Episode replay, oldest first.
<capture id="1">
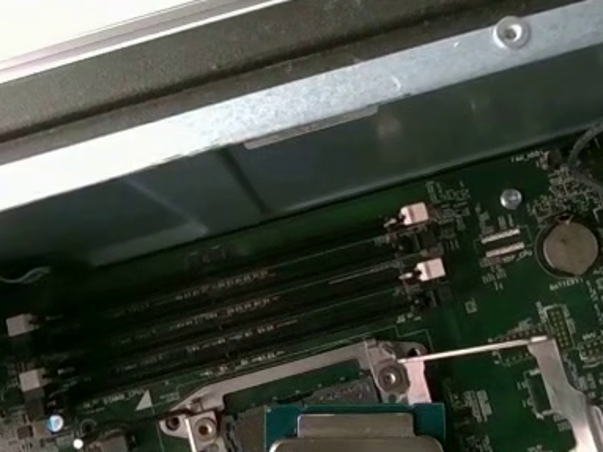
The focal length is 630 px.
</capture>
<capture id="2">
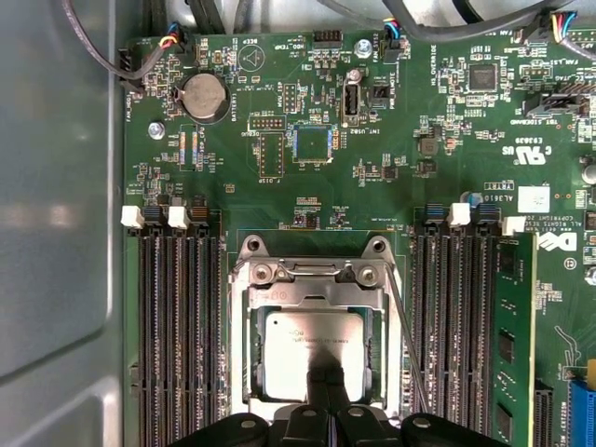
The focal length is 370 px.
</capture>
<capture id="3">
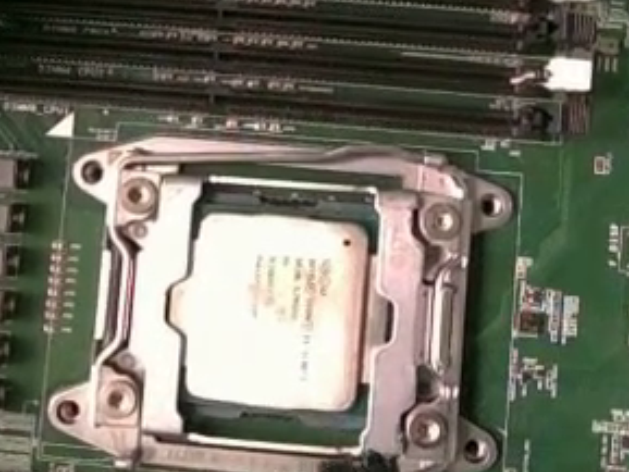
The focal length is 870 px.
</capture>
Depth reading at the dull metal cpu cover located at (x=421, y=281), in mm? Looks like 197 mm.
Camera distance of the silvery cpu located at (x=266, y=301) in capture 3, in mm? Its depth is about 196 mm.
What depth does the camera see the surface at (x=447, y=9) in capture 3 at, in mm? 201 mm or so.
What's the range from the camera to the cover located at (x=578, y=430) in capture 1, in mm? 179 mm or so.
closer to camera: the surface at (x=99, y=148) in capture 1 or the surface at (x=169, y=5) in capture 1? The nearer one is the surface at (x=99, y=148) in capture 1.
